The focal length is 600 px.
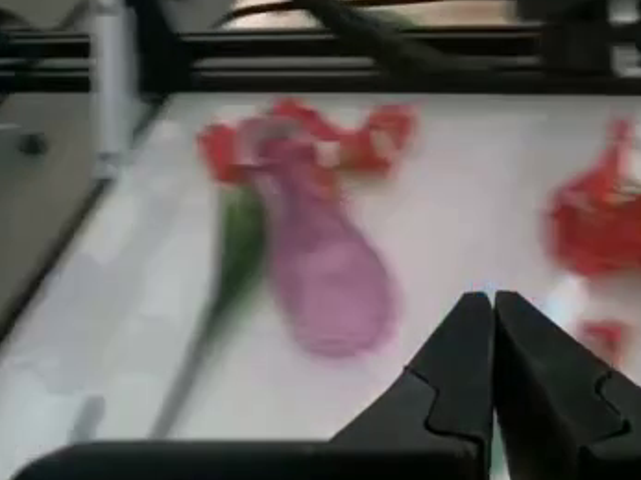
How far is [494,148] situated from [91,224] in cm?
31.4

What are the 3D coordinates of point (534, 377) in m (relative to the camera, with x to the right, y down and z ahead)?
(0.026, 0.017, 0.070)

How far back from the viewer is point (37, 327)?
44.4cm

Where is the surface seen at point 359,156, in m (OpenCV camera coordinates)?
(0.032, -0.065, 0.461)

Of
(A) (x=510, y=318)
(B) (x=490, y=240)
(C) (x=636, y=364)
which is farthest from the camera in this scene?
(B) (x=490, y=240)

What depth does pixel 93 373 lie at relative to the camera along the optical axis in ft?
1.331

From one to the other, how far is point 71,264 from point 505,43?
381 millimetres

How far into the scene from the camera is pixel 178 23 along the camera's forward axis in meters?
0.558

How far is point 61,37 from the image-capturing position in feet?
2.189

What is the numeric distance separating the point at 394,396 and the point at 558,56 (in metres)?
0.449

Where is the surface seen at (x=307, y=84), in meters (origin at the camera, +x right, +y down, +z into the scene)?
(-0.009, -0.138, 0.536)

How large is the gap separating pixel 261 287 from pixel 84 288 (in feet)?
0.429

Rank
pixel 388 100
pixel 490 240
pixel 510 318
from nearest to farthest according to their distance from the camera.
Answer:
1. pixel 510 318
2. pixel 490 240
3. pixel 388 100

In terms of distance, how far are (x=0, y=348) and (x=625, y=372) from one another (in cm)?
39.6

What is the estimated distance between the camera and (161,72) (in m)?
0.566

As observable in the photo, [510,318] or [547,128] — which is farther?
[547,128]

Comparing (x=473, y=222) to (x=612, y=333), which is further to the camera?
(x=473, y=222)

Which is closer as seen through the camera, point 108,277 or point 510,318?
point 510,318

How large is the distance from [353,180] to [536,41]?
0.196 meters

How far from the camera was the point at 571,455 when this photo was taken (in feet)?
0.188

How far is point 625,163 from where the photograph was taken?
1.278ft

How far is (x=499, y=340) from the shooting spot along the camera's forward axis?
83mm

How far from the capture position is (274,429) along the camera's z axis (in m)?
0.346
